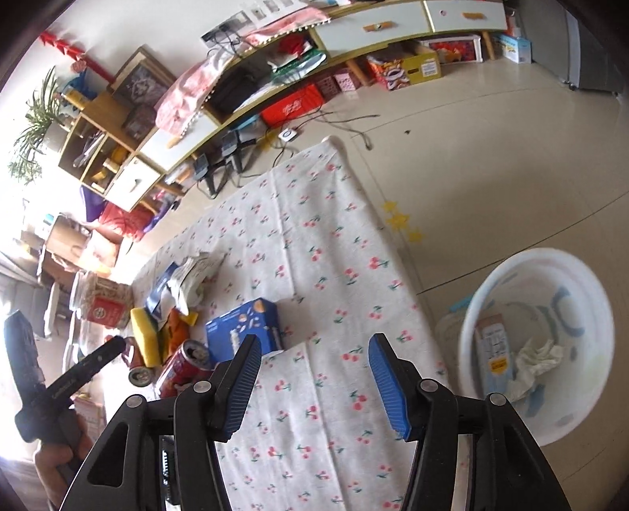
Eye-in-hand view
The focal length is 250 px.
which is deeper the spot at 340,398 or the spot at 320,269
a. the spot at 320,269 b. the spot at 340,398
a
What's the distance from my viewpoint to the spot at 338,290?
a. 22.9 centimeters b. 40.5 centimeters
a
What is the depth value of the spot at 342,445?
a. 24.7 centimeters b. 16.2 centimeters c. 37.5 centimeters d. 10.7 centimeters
b
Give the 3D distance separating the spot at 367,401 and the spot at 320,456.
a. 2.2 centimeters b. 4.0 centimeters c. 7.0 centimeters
c
